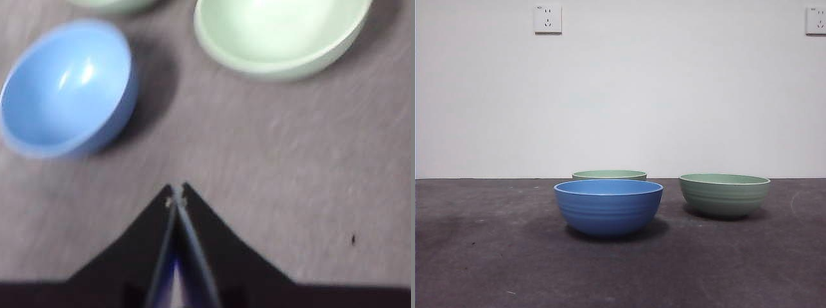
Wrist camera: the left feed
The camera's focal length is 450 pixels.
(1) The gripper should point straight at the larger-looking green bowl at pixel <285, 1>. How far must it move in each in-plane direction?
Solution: I'd say 9.9 centimeters right and 1.6 centimeters up.
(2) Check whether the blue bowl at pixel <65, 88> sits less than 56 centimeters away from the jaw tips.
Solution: Yes
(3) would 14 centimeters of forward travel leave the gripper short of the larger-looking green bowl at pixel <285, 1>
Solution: Yes
